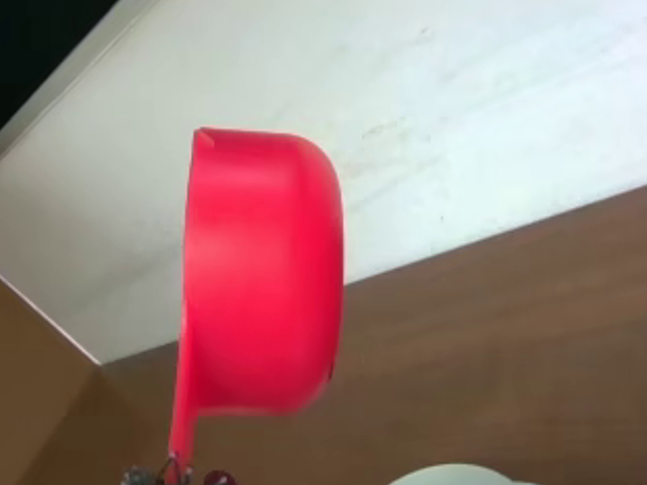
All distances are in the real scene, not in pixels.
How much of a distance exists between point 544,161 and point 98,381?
76.6cm

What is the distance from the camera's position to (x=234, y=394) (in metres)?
0.11

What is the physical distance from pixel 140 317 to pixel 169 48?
46.1 centimetres

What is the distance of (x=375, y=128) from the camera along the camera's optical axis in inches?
24.97

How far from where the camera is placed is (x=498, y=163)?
620 mm

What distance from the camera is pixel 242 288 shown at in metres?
0.11

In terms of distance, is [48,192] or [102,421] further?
[102,421]

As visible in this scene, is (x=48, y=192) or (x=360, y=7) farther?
(x=48, y=192)

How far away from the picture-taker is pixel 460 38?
0.56m

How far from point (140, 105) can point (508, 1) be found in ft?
1.23

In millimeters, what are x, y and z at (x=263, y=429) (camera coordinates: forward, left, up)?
(658, 60, -183)

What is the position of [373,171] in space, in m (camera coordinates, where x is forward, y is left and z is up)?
(0.669, -0.044, 0.067)

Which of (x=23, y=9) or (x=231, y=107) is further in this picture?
(x=23, y=9)

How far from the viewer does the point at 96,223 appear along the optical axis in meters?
0.87

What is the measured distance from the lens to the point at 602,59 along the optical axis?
1.760 feet

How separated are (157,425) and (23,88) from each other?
0.47 m

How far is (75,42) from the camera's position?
0.76 m
